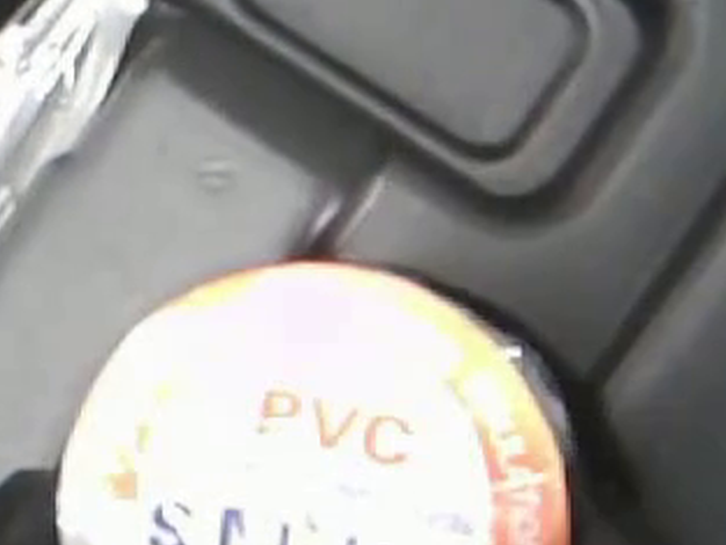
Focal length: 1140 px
### Of the two, point (114, 448) and point (622, 26), which one is farther back?
That would be point (622, 26).

### Kindly provide the distance between point (114, 448) and point (154, 228). [m]
About 0.028 m, straight-line.

### Say how far point (576, 513) is from point (330, 163). [m]
Around 0.046 m.

### Does the gap between the lens and point (40, 107) exceed 0.07 m?
yes

### From where this photo was taken, how far away is point (576, 513)? [m]
0.107 m, roughly.

### Distance of point (330, 163) from the lens? [m]
Maybe 0.127 m.

